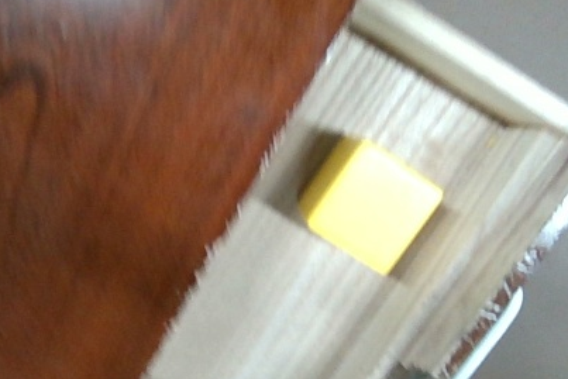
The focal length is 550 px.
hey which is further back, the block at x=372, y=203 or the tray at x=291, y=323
The tray.
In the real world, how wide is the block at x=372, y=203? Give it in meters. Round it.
0.06 m.
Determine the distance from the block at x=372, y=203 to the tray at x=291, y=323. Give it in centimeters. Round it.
10 cm.
